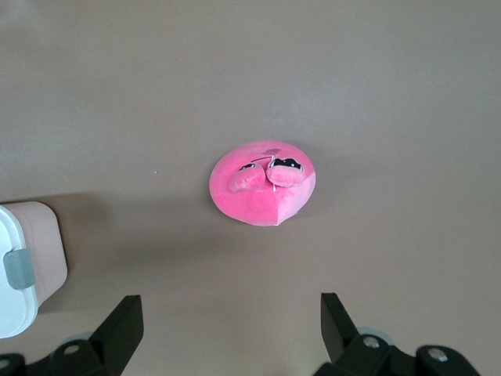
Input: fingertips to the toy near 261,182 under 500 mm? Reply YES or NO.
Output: YES
